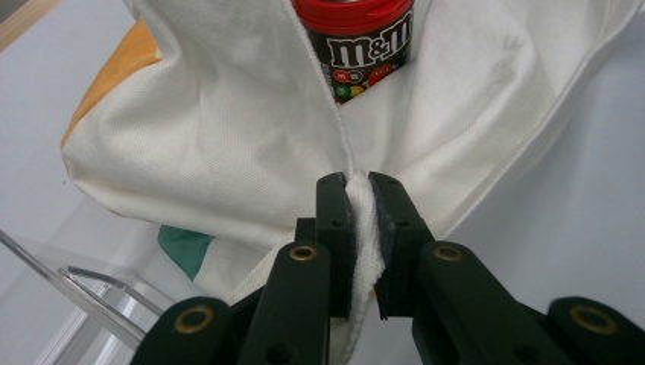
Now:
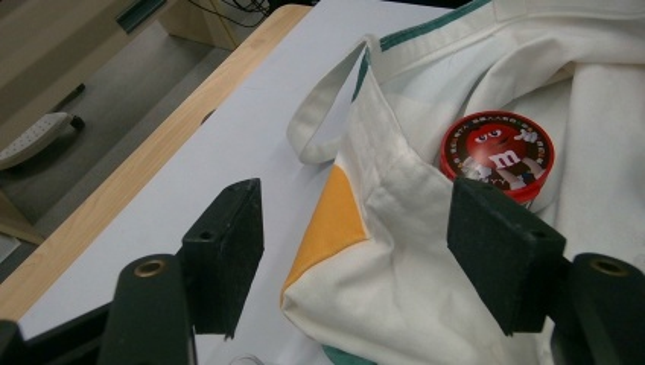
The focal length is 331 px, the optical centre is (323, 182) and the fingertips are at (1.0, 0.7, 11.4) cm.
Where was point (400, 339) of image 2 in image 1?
[203, 190]
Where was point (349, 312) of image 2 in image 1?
[131, 160]
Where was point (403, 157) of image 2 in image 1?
out of view
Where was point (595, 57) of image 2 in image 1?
out of view
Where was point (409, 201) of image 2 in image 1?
out of view
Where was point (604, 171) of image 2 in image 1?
out of view
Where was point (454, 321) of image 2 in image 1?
[283, 167]
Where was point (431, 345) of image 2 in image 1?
[243, 193]
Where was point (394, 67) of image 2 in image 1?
out of view
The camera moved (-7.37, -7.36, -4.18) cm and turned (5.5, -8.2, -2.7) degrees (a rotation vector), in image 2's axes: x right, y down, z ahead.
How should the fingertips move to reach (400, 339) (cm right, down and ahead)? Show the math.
In image 1: (203, 190)
Lens distortion: small
Corrected for the turn = (203, 190) rotated by (-5.5, 8.2, 2.7) degrees = (253, 217)
Parallax in x = 253 - 400 = -147 px
Pixels from centre = 253 - 323 = -70 px
Depth = (focal length * move right - pixels from centre * move ahead) / parallax = (331 * (-7.37) - (-70) * (-4.18)) / (-147) = (-2439.47 - 292.6) / (-147) = -2732.07 / (-147) = 18.6 cm
Right of the camera = (x - centre x) * depth / focal length = (400 - 323) * 18.6 / 331 = 4.3 cm
Down from the camera = (y - centre y) * depth / focal length = (339 - 182) * 18.6 / 331 = 8.8 cm
From the fingertips = (right, down, depth) - fingertips = (4.3, 8.8, 18.6) - (1.0, 0.7, 11.4) = (3.3, 8.1, 7.2) cm
Is that point where the fingertips would close? no
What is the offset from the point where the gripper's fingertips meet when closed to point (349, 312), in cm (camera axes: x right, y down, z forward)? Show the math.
In image 1: (131, 160)
Lens distortion: small
Corrected for the turn = (131, 160) rotated by (-5.5, 8.2, 2.7) degrees = (191, 185)
Parallax in x = 191 - 349 = -158 px
Pixels from centre = 191 - 323 = -132 px
Depth = (focal length * move right - pixels from centre * move ahead) / parallax = (331 * (-7.37) - (-132) * (-4.18)) / (-158) = (-2439.47 - 551.76) / (-158) = -2991.23 / (-158) = 18.9 cm
Right of the camera = (x - centre x) * depth / focal length = (349 - 323) * 18.9 / 331 = 1.5 cm
Down from the camera = (y - centre y) * depth / focal length = (312 - 182) * 18.9 / 331 = 7.4 cm
From the fingertips = (right, down, depth) - fingertips = (1.5, 7.4, 18.9) - (1.0, 0.7, 11.4) = (0.5, 6.7, 7.5) cm
Is that point where the fingertips would close? no
